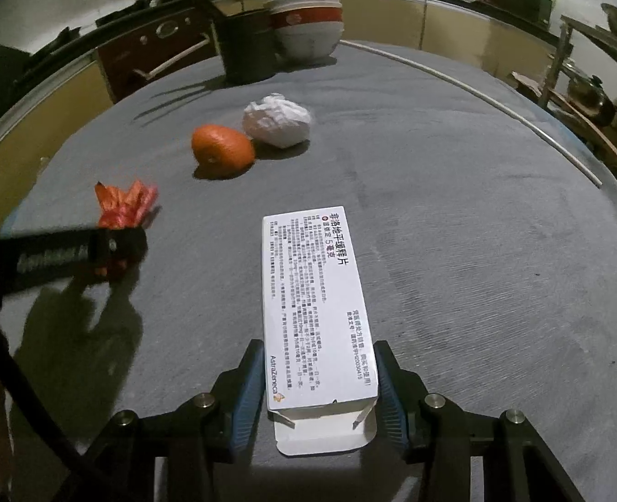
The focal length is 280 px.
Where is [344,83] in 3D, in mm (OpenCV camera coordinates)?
(43, -205, 299)

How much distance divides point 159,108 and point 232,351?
1.146ft

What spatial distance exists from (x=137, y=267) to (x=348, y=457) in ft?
0.533

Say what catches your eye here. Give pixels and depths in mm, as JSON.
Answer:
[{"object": "white medicine box", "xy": [315, 299], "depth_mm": 119}]

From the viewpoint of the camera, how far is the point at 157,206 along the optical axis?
18.8 centimetres

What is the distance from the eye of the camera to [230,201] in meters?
0.184

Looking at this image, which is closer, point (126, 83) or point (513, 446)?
point (513, 446)

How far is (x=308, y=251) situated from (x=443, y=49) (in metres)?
1.444

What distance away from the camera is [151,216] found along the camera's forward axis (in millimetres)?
183

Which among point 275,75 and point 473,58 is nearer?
point 275,75

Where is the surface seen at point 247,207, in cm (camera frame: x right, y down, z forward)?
(-4.0, -2.9, 18.0)

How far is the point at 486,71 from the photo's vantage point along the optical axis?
0.994m

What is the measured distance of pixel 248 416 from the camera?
0.078 metres

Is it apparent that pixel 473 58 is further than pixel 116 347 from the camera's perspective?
Yes

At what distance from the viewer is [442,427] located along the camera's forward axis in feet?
0.188

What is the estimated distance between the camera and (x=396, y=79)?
313mm

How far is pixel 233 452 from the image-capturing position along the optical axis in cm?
5.9

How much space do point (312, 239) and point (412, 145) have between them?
0.469 ft
